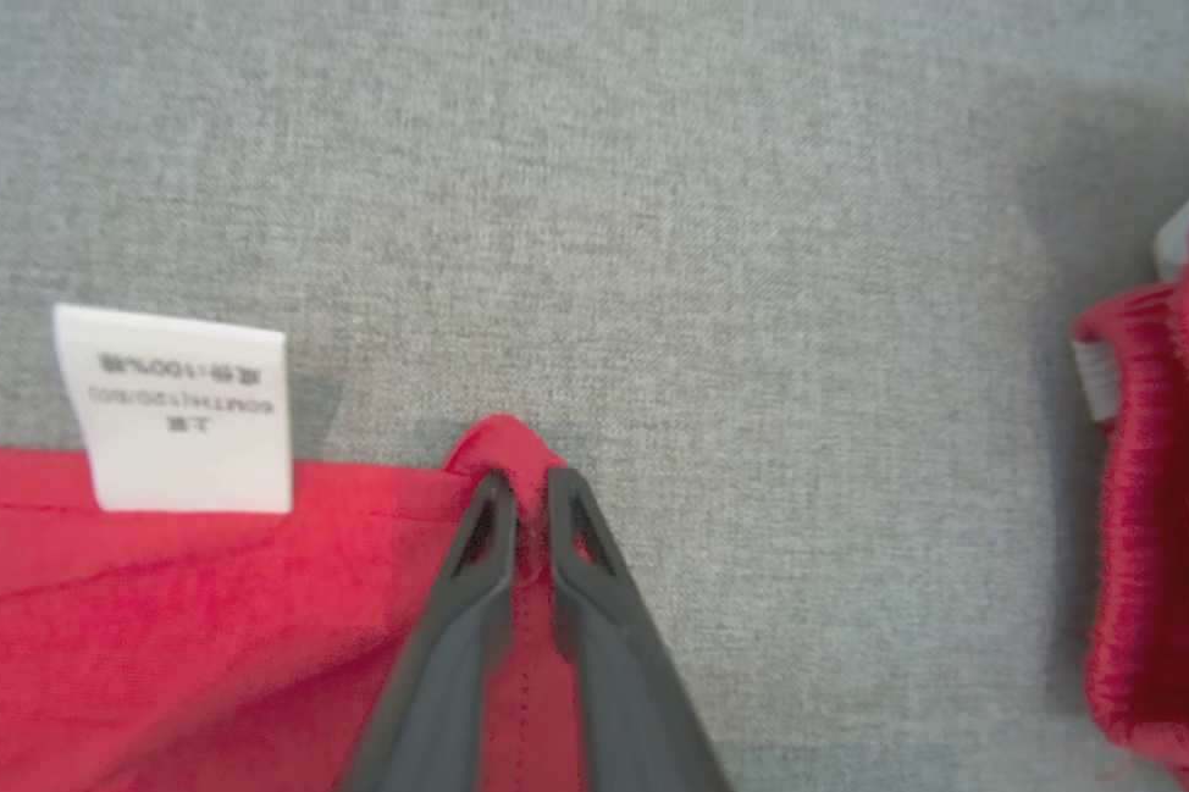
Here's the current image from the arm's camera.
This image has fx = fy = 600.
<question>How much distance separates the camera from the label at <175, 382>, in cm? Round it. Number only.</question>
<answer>7</answer>
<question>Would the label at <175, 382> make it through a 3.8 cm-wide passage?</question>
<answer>Yep.</answer>
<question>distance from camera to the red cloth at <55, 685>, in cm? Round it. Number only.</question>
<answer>9</answer>
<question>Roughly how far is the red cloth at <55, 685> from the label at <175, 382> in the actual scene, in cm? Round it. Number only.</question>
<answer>5</answer>
